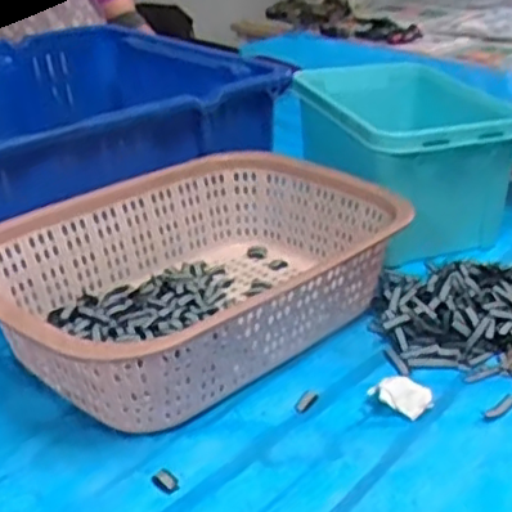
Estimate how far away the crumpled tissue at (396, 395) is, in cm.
61.1
